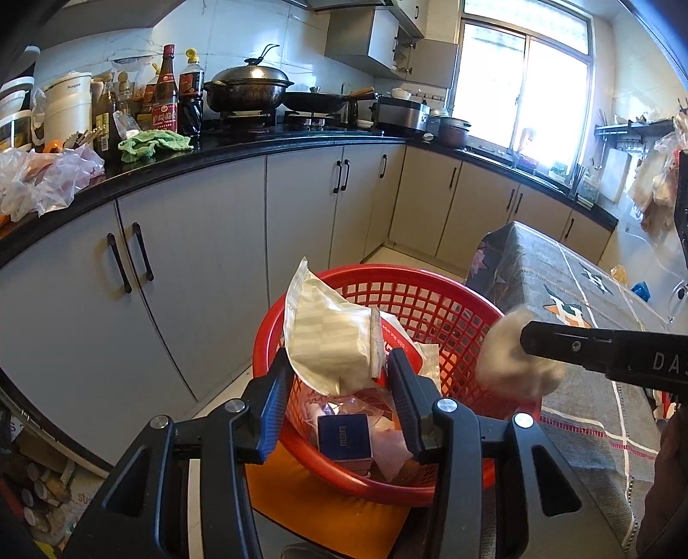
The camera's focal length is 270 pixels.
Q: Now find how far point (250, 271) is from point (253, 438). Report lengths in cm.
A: 71.5 centimeters
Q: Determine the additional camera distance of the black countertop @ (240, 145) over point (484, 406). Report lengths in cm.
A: 32.8 centimeters
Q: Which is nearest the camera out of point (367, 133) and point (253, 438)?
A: point (253, 438)
